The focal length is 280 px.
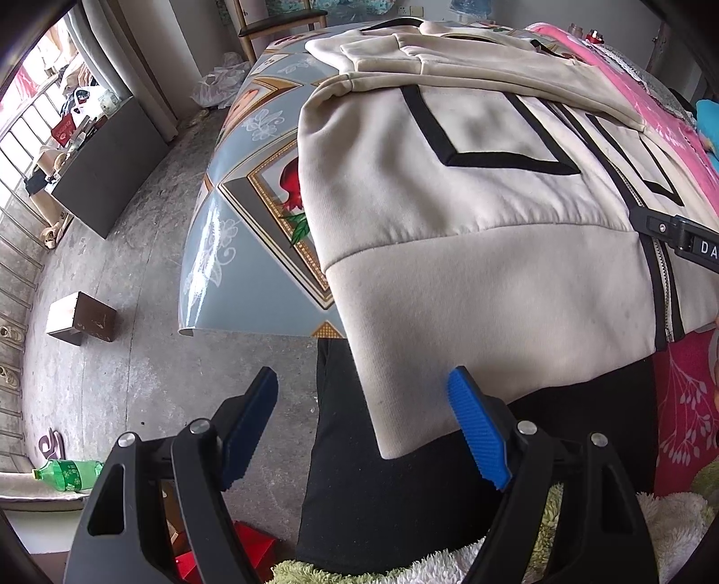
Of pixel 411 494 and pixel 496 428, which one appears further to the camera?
pixel 411 494

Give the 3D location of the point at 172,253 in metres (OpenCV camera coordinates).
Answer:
(-0.620, -0.162, 0.752)

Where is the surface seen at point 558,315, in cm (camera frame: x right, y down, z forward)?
(10.1, 0.6, 11.3)

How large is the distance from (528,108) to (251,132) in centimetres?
25.6

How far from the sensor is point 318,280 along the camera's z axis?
0.448ft

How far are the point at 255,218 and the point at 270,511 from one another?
646mm

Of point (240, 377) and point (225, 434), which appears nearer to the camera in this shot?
point (225, 434)

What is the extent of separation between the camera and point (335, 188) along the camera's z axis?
0.140 meters

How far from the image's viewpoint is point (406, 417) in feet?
0.360

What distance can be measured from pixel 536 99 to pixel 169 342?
922mm

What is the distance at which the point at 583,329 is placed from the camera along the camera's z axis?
0.111m

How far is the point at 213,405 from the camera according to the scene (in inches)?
22.73

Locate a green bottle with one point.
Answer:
(68, 474)

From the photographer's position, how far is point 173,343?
2.110ft

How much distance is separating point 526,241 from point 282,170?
157 millimetres

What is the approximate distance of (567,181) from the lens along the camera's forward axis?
0.454 ft

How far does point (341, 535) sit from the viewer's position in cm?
11.8

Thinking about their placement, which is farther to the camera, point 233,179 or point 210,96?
point 210,96

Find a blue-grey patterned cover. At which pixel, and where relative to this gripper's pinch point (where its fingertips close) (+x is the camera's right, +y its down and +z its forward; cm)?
(252, 148), offset (-8.4, -15.6, 5.1)

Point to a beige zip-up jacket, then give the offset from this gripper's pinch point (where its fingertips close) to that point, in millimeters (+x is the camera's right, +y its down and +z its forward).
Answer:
(450, 202), offset (48, -87, 2)

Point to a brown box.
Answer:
(81, 319)
